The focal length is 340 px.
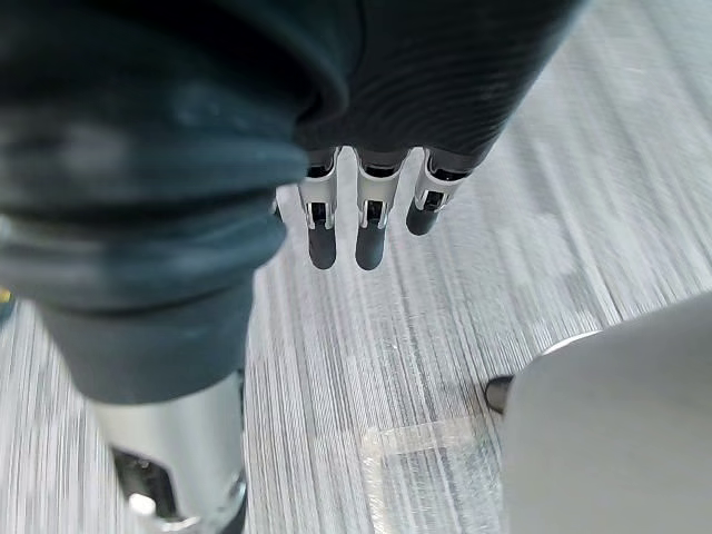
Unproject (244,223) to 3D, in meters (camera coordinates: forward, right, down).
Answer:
(0.055, -0.017, -0.009)

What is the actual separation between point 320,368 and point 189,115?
59.8cm

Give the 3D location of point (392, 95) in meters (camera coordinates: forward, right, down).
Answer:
(0.057, 0.008, -0.031)

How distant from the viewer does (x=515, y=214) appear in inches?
21.52

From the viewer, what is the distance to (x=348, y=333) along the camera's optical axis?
600 mm

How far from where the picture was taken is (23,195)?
0.128 ft

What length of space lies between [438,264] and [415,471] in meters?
0.33

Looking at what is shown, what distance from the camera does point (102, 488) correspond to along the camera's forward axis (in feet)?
2.37

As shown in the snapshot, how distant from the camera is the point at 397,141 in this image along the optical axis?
78 mm

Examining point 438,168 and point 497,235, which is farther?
point 497,235

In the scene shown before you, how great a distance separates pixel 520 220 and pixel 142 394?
592 millimetres

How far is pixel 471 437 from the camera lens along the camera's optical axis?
490mm

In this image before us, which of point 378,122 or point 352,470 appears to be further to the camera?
point 352,470

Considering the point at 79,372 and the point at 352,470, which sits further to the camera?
the point at 352,470

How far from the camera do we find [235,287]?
56 millimetres

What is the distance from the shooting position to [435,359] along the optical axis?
534 millimetres

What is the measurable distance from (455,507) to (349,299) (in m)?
0.35

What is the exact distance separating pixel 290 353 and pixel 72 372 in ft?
1.97

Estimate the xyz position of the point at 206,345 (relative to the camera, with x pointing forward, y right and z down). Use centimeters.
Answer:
(5.2, -2.2, 1.0)

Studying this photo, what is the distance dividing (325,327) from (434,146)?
0.55 metres

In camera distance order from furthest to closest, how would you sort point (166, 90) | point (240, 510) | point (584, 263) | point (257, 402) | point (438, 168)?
point (257, 402) > point (584, 263) > point (438, 168) > point (240, 510) > point (166, 90)

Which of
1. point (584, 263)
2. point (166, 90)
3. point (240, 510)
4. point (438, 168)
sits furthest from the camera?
point (584, 263)

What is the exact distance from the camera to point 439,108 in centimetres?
6.4
